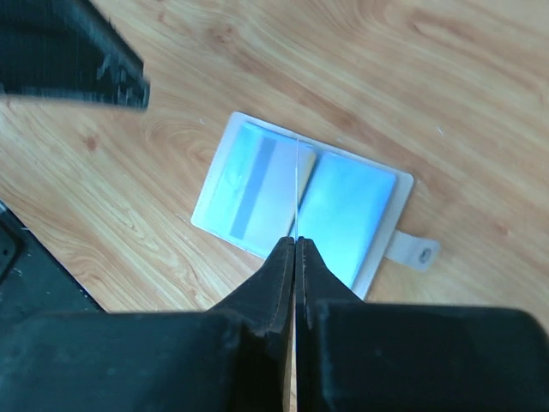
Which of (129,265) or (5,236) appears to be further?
(5,236)

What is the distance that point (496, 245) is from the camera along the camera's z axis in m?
0.244

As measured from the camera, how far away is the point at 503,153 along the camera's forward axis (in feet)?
0.809

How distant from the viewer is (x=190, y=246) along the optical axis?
327 millimetres

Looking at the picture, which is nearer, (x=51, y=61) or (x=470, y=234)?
(x=51, y=61)

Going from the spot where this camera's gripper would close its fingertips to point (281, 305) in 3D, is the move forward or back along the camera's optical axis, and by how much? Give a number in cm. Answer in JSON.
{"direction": "back", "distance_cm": 6.8}

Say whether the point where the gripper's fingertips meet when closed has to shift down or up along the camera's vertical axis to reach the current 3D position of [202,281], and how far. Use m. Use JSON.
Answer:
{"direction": "down", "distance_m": 0.047}

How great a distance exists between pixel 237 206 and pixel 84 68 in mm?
181

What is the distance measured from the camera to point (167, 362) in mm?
32

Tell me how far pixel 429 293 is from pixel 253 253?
5.38 inches

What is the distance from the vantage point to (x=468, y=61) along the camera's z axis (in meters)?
0.259

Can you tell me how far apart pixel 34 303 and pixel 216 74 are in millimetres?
291

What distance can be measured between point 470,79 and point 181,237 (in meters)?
0.265

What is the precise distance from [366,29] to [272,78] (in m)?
0.085

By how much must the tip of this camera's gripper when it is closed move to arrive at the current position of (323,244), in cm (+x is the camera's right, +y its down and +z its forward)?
(3.5, 1.2, 12.8)

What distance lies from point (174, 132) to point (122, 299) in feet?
0.530

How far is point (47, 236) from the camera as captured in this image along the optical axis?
0.386m

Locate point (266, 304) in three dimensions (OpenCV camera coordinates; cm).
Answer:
(-0.2, 2.2, 8.2)

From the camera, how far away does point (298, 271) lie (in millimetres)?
106

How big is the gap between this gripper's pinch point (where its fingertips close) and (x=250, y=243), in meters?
0.152

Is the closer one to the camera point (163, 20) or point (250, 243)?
point (250, 243)

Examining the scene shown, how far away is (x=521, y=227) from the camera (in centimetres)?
24.0

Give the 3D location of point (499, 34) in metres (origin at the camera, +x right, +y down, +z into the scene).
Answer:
(0.162, -0.123, 0.253)

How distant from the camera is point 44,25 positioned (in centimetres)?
12.8

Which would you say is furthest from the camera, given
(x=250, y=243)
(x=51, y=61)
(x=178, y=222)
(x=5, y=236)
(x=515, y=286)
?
(x=5, y=236)

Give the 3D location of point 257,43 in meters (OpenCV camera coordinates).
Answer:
(-0.014, -0.141, 0.320)

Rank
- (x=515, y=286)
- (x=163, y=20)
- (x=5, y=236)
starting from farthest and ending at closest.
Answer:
(x=5, y=236) > (x=163, y=20) > (x=515, y=286)
